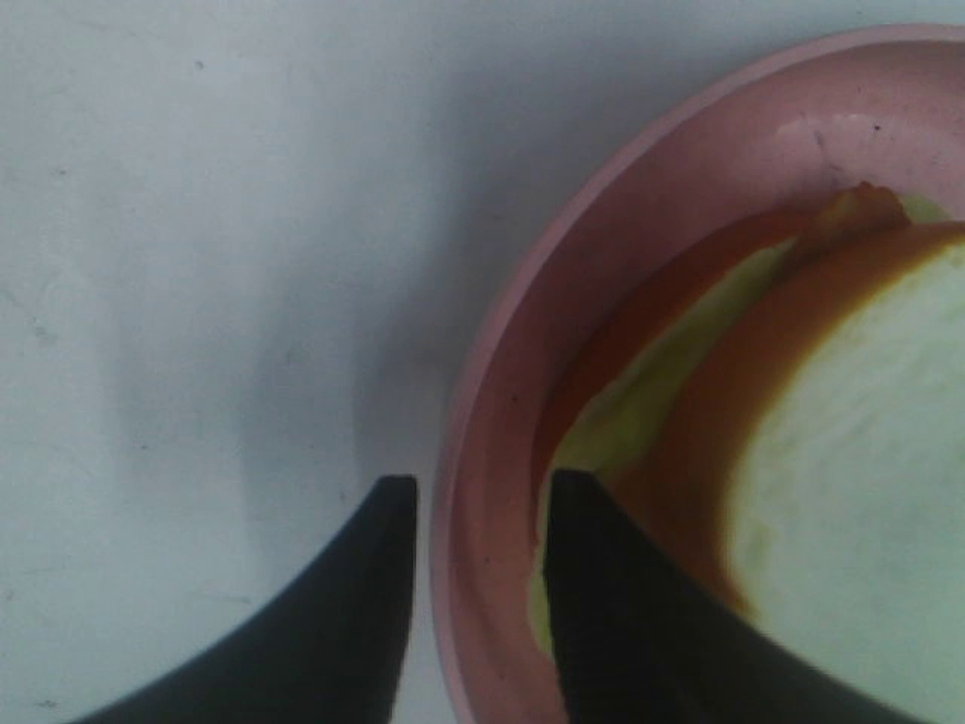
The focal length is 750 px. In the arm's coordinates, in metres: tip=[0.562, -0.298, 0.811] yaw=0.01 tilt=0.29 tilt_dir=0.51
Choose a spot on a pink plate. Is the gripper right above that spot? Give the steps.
Pink plate: at (498, 454)
Spot straight below the gripper: (445, 466)
Gap right in the image ≈ 0.015 m
Gap up in the image ≈ -0.004 m
Image right, in the arm's axes = (cos(yaw), sin(yaw)) = (cos(0.01), sin(0.01)) = (1.000, 0.010)
Image up, in the arm's axes = (-sin(yaw), cos(yaw)) = (-0.010, 1.000)
Move = gap right · image right + gap up · image up = 0.015 · (1.000, 0.010) + (-0.004) · (-0.010, 1.000) = (0.015, -0.004) m
New position = tip + move = (0.562, -0.298) + (0.015, -0.004) = (0.577, -0.302) m
Distance to move = √(0.015² + (-0.004)²) = 0.016 m
Lined up (within 0.02 m)? 0.016 < 0.02, so yes
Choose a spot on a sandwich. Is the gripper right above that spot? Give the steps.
Sandwich: at (845, 454)
Spot straight below the gripper: (445, 466)
Gap right in the image ≈ 0.071 m
Gap up in the image ≈ 0.005 m
Image right, in the arm's axes = (cos(yaw), sin(yaw)) = (cos(0.01), sin(0.01)) = (1.000, 0.010)
Image up, in the arm's axes = (-sin(yaw), cos(yaw)) = (-0.010, 1.000)
Move = gap right · image right + gap up · image up = 0.071 · (1.000, 0.010) + 0.005 · (-0.010, 1.000) = (0.071, 0.006) m
New position = tip + move = (0.562, -0.298) + (0.071, 0.006) = (0.633, -0.292) m
Distance to move = √(0.071² + 0.006²) = 0.071 m
Lined up (within 0.02 m)? 0.071 ≥ 0.02, so no
